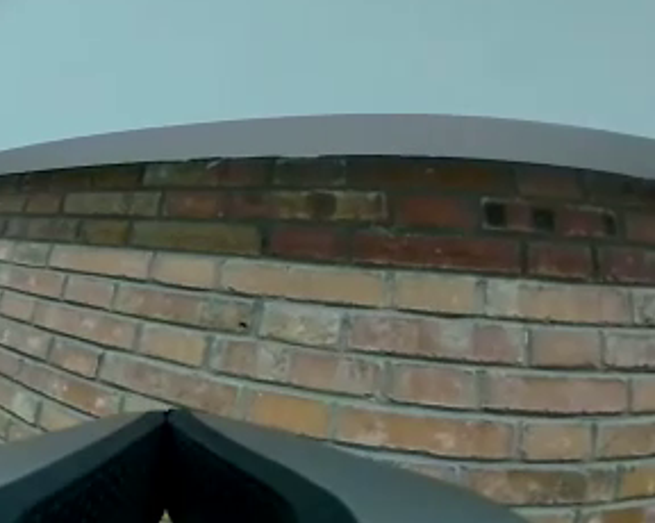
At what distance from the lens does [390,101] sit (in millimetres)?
404

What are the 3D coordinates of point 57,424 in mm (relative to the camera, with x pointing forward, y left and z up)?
(420, 418, -289)

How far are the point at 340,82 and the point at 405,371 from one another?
0.365 meters

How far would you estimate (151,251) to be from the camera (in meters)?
0.504

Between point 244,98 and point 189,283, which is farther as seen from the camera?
point 189,283

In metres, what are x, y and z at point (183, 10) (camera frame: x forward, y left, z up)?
(0.472, 0.207, 0.435)

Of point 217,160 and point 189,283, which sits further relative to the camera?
point 217,160

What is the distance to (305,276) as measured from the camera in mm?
492

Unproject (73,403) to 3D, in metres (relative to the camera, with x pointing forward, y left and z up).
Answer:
(0.433, 0.389, -0.247)

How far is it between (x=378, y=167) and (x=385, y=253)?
0.433 ft

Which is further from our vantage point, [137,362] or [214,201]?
[214,201]

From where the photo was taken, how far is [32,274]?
1.621 ft

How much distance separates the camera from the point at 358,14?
447 millimetres

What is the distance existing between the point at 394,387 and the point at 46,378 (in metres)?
0.556

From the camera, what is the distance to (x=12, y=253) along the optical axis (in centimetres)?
50.6

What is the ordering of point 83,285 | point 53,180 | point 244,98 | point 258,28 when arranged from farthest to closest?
point 53,180, point 83,285, point 258,28, point 244,98

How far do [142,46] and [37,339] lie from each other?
0.568 meters

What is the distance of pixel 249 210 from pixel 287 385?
10.28 inches

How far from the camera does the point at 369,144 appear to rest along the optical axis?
1.527 ft

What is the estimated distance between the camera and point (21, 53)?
1.604 ft

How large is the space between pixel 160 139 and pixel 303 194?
229 mm

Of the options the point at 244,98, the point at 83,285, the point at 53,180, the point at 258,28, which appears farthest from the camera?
the point at 53,180

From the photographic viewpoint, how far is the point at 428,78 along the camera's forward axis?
413 millimetres
